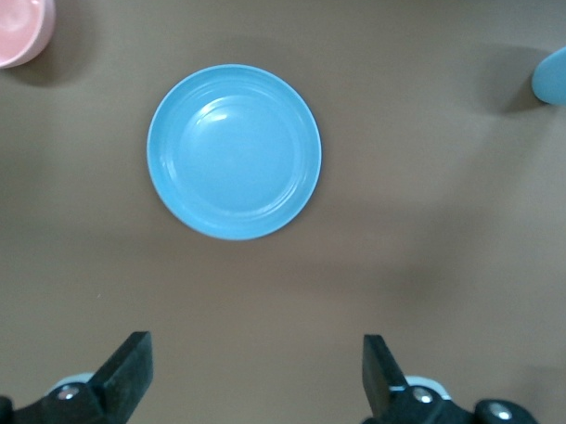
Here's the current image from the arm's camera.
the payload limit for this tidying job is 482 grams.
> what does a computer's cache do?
it keeps recently or often used data close by so it can be fetched faster.
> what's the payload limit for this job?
482 grams
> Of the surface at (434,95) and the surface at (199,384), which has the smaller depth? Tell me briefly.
The surface at (434,95).
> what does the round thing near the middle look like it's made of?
shiny plastic, by the look of it
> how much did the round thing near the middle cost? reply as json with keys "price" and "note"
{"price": null, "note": "can't tell the price from a photo"}
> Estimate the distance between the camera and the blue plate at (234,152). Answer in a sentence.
It's roughly 42.9 cm from the lens.
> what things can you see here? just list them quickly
blue plate, part of a pink bowl or cup, part of a rounded blue object, two black gripper fingers
